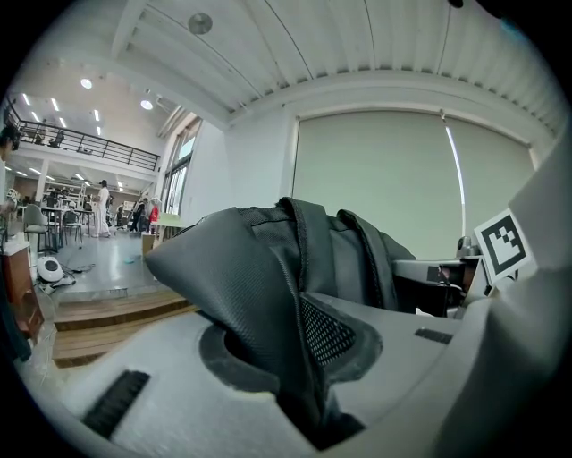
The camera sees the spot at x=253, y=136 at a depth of 1.5 m.
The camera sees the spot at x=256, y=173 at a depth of 1.4 m.
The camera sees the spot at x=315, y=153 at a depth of 1.4 m.
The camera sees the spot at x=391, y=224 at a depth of 1.0 m.
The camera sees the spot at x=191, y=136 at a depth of 3.5 m.
